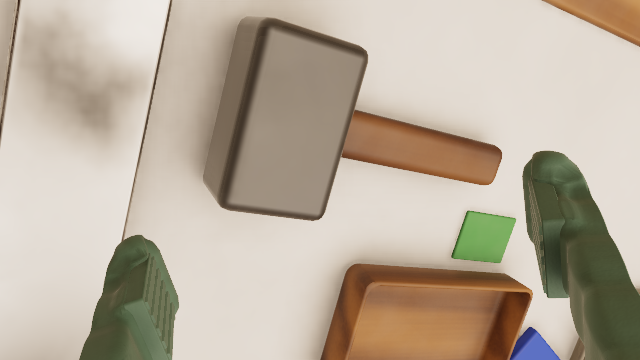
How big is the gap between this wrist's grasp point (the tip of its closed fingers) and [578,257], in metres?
0.080

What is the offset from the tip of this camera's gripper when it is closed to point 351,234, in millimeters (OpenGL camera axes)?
(17, -23, -208)

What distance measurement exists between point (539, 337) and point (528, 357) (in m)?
0.024

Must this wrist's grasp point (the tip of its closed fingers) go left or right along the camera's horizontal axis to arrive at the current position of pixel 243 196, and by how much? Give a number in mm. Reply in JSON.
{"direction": "left", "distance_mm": 50}

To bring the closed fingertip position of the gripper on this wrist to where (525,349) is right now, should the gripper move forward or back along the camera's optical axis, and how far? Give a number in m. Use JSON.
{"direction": "forward", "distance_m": 0.324}

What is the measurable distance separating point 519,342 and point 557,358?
6.1 centimetres

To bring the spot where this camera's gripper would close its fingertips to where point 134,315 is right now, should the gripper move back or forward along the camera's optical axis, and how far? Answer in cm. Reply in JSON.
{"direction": "back", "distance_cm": 3.4}

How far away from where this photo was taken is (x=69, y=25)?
0.811 ft

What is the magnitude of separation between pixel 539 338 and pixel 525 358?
0.081ft

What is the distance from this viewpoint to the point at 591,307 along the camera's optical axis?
0.101m

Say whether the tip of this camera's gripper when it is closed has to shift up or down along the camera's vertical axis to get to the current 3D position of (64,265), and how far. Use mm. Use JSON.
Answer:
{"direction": "down", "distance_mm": 29}

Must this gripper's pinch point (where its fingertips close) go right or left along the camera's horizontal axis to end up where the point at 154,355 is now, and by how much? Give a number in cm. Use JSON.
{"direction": "left", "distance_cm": 5.6}

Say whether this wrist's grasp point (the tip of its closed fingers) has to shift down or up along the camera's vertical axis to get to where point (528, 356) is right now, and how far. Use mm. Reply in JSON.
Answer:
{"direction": "down", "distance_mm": 160}

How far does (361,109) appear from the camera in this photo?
355 millimetres

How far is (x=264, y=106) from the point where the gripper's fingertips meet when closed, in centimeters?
11.6

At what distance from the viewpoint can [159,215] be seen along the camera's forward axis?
12.48 inches

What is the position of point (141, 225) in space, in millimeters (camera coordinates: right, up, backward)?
(-113, -29, -314)

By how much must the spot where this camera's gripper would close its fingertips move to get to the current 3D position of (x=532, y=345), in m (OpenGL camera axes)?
(0.208, -0.148, -0.327)

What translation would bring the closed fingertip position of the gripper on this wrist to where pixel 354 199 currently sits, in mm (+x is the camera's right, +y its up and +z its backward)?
(19, 4, -199)

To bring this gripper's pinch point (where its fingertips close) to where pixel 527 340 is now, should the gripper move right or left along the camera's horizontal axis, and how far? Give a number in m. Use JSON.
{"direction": "right", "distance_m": 0.202}
